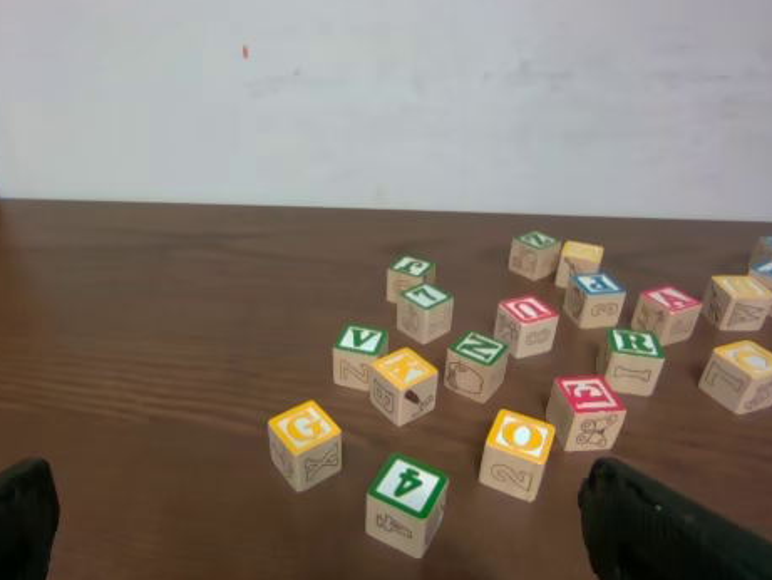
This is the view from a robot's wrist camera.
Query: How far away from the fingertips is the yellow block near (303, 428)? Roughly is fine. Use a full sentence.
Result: The straight-line distance between the gripper tips and the yellow block near (303, 428) is 20cm.
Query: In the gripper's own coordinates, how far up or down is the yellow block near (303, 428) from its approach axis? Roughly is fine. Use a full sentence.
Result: The up/down move of the end effector in its own frame that lines it up with the yellow block near (303, 428) is 12cm down.
